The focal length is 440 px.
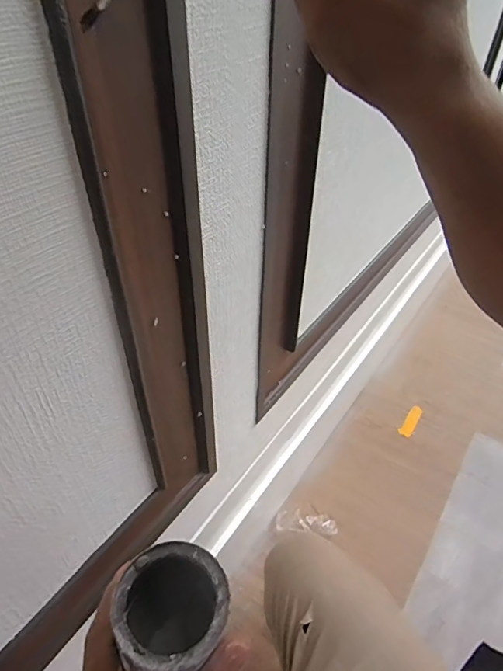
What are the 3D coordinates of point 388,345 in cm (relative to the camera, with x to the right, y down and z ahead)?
(39.6, 3.0, 128.1)

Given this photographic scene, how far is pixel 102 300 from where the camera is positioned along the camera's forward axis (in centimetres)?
33.1

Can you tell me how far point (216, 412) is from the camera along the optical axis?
56.0 cm

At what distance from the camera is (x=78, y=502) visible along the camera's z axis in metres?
0.409

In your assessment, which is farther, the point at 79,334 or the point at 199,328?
the point at 199,328

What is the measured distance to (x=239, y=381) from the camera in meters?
0.594

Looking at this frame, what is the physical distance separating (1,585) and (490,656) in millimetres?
412

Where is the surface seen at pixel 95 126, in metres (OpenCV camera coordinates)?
(-0.098, -0.132, 0.279)

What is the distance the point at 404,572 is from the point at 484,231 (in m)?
0.850

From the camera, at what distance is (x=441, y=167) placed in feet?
0.779

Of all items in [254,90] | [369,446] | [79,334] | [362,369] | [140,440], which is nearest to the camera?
[79,334]

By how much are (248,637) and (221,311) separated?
2.234 feet

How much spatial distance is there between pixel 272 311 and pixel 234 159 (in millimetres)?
232

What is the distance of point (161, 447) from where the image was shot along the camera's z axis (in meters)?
0.511

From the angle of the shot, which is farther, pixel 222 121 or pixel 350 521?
pixel 350 521

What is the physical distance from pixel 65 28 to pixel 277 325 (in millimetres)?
454

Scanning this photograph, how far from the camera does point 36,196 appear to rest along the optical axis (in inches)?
10.19

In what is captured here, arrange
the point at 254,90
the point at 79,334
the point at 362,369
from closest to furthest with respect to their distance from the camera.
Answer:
the point at 79,334 → the point at 254,90 → the point at 362,369

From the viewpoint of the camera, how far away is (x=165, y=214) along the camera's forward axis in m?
0.355

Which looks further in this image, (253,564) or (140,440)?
(253,564)

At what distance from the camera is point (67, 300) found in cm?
30.6

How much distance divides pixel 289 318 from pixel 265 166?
0.251 metres

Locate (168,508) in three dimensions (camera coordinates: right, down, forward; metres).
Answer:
(-0.110, 0.230, 0.590)
